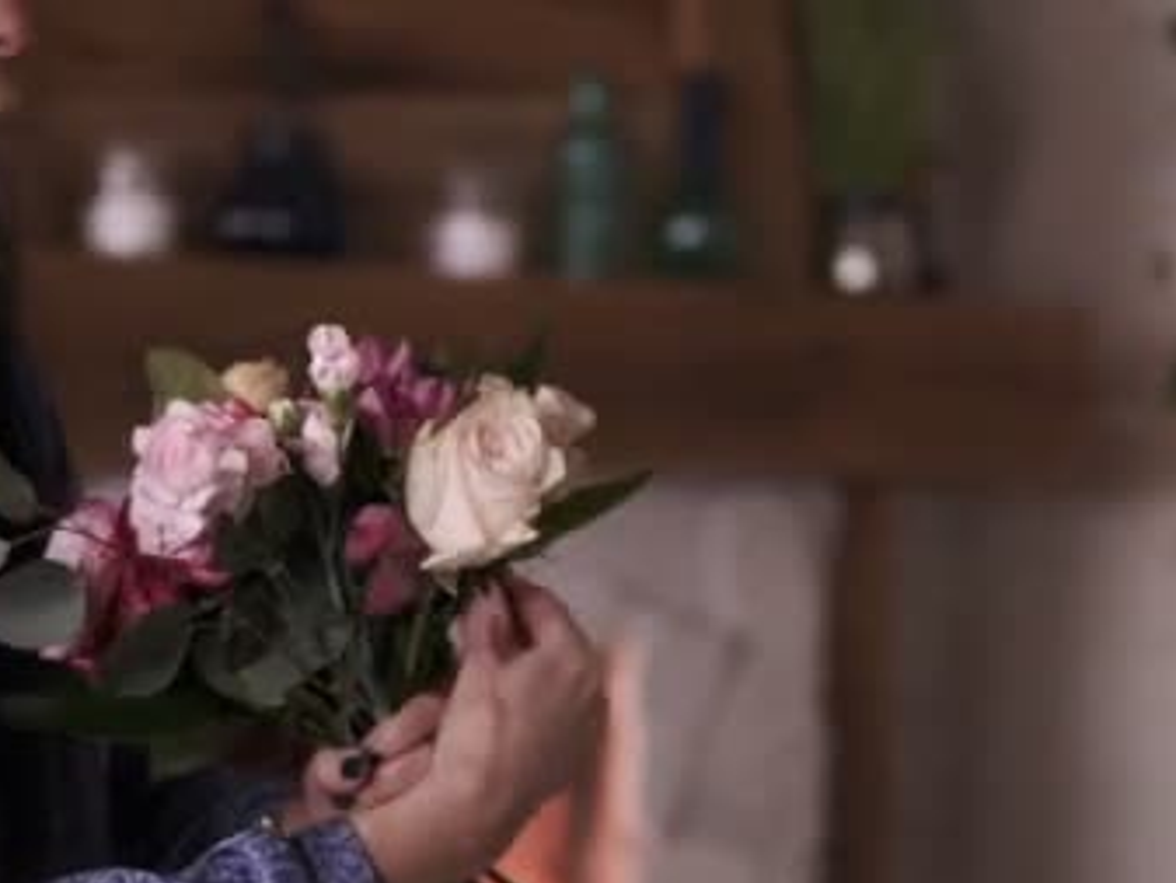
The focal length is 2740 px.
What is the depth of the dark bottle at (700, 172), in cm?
293.6
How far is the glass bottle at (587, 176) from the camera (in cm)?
287.9
